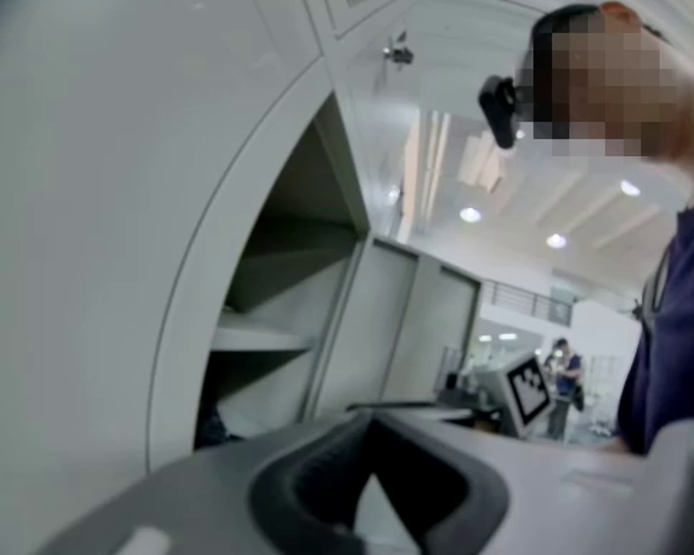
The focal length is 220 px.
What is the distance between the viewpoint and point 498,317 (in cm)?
487.6

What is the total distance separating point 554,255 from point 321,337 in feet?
23.11

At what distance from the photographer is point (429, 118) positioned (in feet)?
10.57

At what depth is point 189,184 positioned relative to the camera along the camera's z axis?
7.9 centimetres

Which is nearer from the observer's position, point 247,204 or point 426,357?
point 247,204

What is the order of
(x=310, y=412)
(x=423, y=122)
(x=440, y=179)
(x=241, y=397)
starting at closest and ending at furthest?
(x=310, y=412) → (x=241, y=397) → (x=423, y=122) → (x=440, y=179)

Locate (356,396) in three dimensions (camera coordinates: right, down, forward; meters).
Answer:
(0.013, 0.196, 0.324)

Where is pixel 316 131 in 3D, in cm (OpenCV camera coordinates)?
(-3.1, -14.1, 19.2)

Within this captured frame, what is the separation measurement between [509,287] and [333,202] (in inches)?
249.92

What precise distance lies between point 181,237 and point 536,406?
0.880 ft

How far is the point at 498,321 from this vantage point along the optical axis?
4.85 m

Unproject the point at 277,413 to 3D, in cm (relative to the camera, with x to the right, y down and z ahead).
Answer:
(-14.0, 25.9, 36.2)

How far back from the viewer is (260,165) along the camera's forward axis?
11.3cm

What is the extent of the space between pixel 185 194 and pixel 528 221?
655.7 centimetres

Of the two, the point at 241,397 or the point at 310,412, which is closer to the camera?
the point at 310,412

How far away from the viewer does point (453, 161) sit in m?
4.06

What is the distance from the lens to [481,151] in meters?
3.52

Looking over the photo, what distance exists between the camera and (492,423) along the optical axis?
129 millimetres

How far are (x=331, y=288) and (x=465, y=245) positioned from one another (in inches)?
236.57

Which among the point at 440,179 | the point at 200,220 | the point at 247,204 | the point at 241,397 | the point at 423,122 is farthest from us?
the point at 440,179

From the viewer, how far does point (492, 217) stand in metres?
4.98

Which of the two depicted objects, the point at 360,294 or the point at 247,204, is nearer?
the point at 247,204

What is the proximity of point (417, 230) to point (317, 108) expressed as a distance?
603.7 centimetres
